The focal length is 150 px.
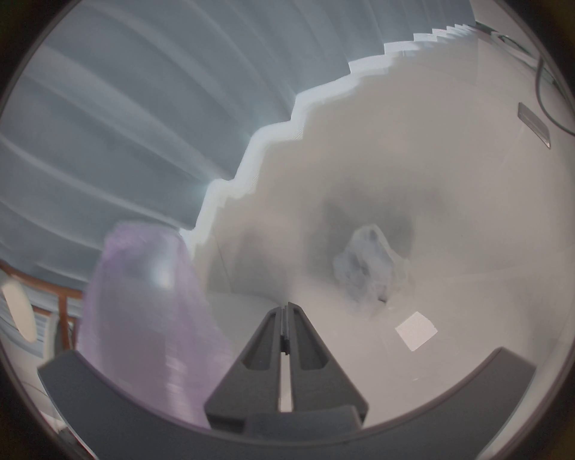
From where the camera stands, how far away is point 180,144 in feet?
0.88

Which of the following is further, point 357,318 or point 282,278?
point 282,278

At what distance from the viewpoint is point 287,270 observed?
26.6 centimetres

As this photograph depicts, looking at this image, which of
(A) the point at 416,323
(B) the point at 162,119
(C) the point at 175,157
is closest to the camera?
(A) the point at 416,323

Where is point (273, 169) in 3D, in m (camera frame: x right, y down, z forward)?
(-0.034, -0.150, 0.369)

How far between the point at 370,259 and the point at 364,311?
0.07 metres

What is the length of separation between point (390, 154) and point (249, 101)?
0.35 meters

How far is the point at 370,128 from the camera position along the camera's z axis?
0.839 feet

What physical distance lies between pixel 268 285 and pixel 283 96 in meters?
0.43

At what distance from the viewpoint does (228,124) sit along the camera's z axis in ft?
1.12

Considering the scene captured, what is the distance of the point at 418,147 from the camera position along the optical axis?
0.631ft

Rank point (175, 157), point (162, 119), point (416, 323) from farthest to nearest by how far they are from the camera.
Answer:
1. point (175, 157)
2. point (162, 119)
3. point (416, 323)

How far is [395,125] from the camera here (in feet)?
0.74

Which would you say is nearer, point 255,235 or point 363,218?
point 363,218

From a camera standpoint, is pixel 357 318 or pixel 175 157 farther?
pixel 175 157

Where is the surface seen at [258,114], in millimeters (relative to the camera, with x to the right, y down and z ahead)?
(-77, -308, 355)

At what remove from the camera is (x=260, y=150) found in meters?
0.43

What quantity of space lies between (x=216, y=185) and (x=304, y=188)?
316 mm

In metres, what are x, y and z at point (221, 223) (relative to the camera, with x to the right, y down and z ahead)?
(-0.183, -0.019, 0.416)

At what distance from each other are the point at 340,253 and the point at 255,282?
0.566ft

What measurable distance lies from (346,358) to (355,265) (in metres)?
0.14

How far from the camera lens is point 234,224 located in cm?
38.3

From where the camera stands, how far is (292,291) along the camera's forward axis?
0.814 ft
